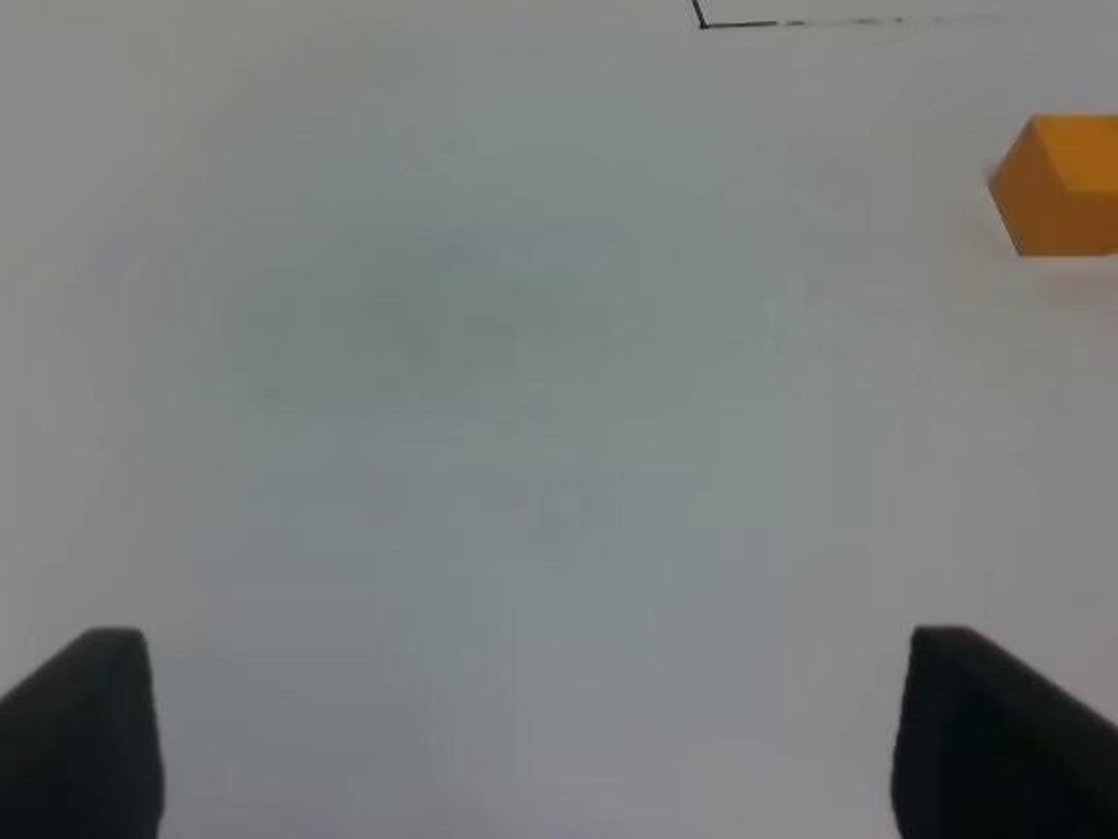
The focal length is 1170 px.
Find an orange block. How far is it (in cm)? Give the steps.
Pixel: (1054, 183)
Endpoints: (1053, 117), (1053, 255)
Span in the image = 255 - 117 = 138 px
Real span ≈ 5.1 cm
Depth = focal length * real span / span in the image = 1170 * 5.1 / 138 = 43.2 cm
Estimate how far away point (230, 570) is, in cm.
34.1
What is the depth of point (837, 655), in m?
0.342
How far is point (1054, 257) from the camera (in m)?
0.449
